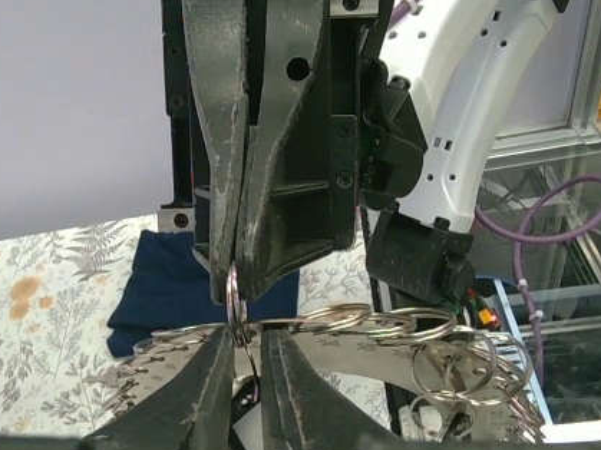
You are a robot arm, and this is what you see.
Between pixel (x=99, y=188) and pixel (x=349, y=37), the more distant from the lens is pixel (x=99, y=188).
Pixel (x=191, y=258) lies at roughly 0.677 m from the camera.
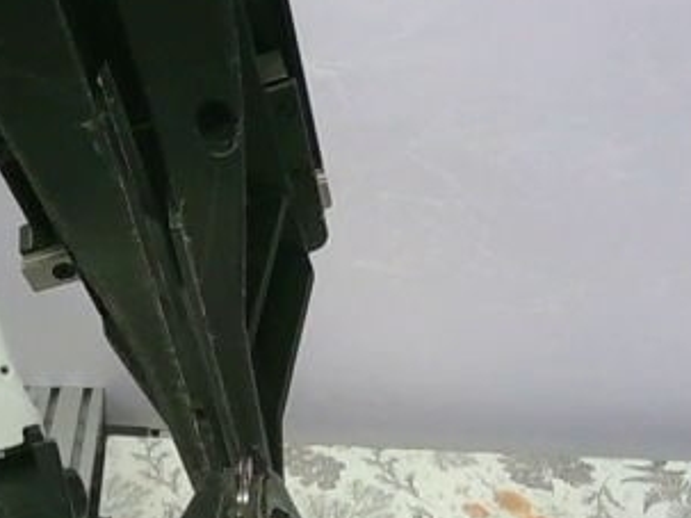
Pixel (x=461, y=254) lies at roughly 0.815 m from the camera.
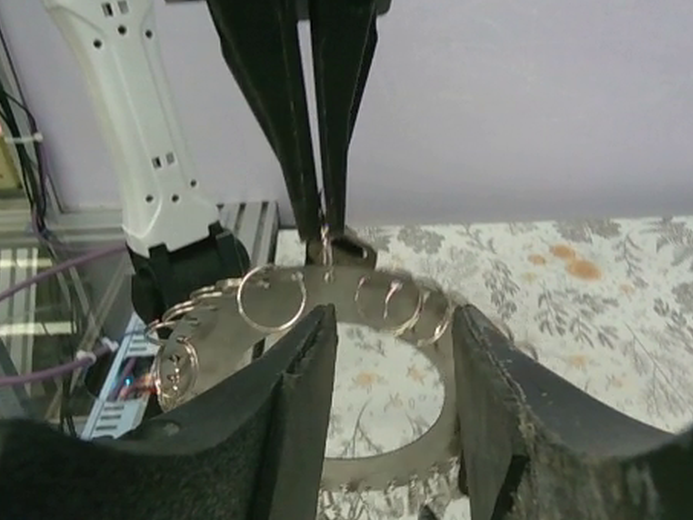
Pixel (x=170, y=135) lies at roughly 0.447 m from the camera.
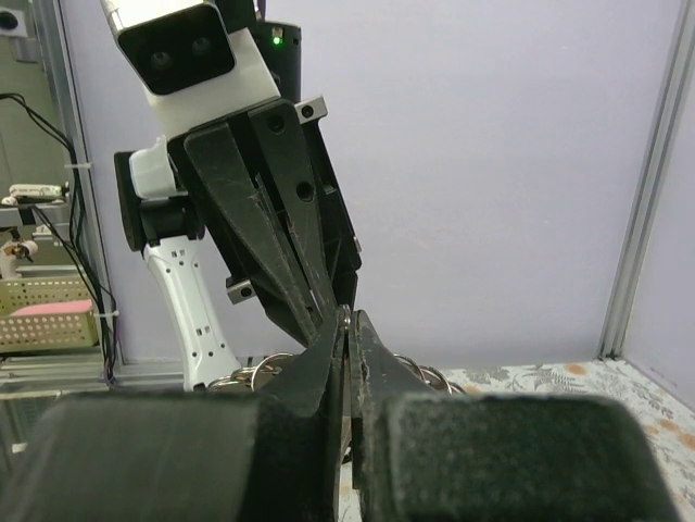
Pixel (x=327, y=96) lies at roughly 0.701 m from the camera.
